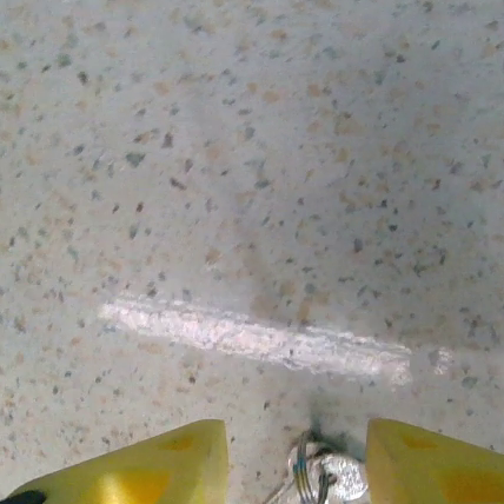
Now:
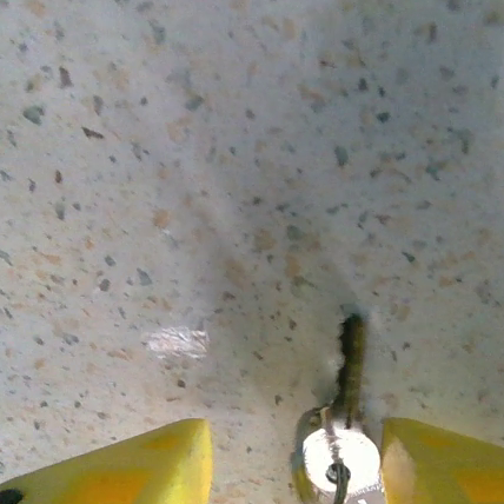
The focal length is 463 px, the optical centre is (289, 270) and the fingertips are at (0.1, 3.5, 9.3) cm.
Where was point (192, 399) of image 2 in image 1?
[198, 392]
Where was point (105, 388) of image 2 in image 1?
[126, 371]
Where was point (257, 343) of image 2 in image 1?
[262, 359]
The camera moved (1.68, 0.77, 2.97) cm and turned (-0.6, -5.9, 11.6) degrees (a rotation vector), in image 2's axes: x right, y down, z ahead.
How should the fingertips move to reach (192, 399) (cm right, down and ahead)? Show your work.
Match in image 1: (198, 392)
Lens distortion: small
Without the rotation = (198, 392) rotated by (0.6, 5.9, -11.6) degrees = (272, 396)
Disparity in x = 272 - 192 = 80 px
Pixels from centre = 272 - 289 = -17 px
Depth = (focal length * move right - pixels from centre * move ahead) / disparity = (463 * 1.68 - (-17) * 2.97) / 80 = (777.84 - (-50.49)) / 80 = 828.33 / 80 = 10.4 cm
Right of the camera = (x - centre x) * depth / focal length = (192 - 289) * 10.4 / 463 = -2.2 cm
Down from the camera = (y - centre y) * depth / focal length = (399 - 270) * 10.4 / 463 = 2.9 cm
Offset = (right, down, depth) - fingertips = (-2.2, 2.9, 10.4) - (0.1, 3.5, 9.3) = (-2.3, -0.6, 1.1) cm
If I closed now, would that point be between the fingertips? maybe
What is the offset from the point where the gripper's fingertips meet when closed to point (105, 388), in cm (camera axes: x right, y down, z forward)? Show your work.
Match in image 1: (126, 371)
Lens distortion: small
Without the rotation = (126, 371) rotated by (0.6, 5.9, -11.6) degrees = (200, 388)
Disparity in x = 200 - 105 = 95 px
Pixels from centre = 200 - 289 = -89 px
Depth = (focal length * move right - pixels from centre * move ahead) / disparity = (463 * 1.68 - (-89) * 2.97) / 95 = (777.84 - (-264.33)) / 95 = 1042.17 / 95 = 11.0 cm
Right of the camera = (x - centre x) * depth / focal length = (105 - 289) * 11.0 / 463 = -4.4 cm
Down from the camera = (y - centre y) * depth / focal length = (388 - 270) * 11.0 / 463 = 2.8 cm
Offset = (right, down, depth) - fingertips = (-4.4, 2.8, 11.0) - (0.1, 3.5, 9.3) = (-4.5, -0.7, 1.7) cm
If I closed now, would that point be between the fingertips? no
